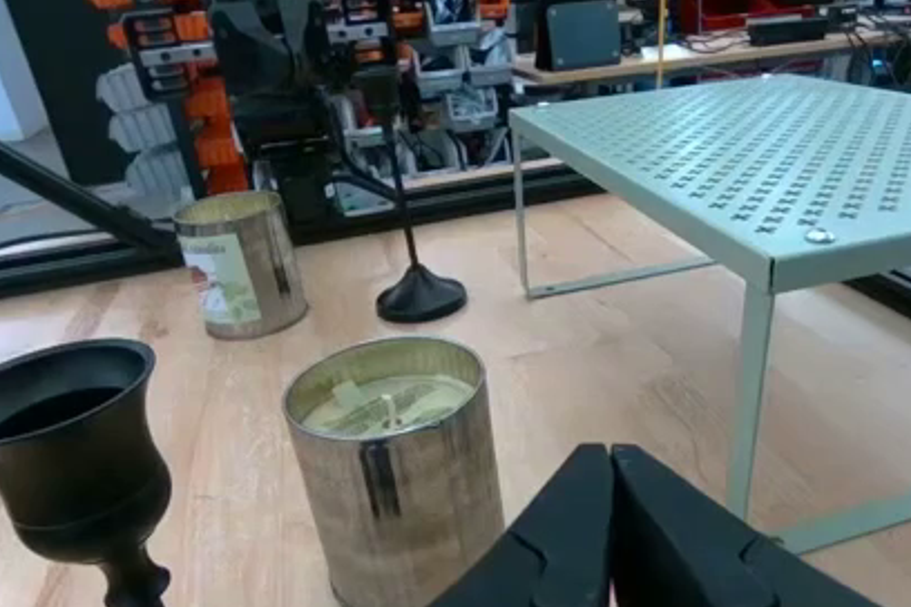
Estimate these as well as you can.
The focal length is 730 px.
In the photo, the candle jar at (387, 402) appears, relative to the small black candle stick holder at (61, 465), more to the right.
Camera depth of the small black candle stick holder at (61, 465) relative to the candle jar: closer.
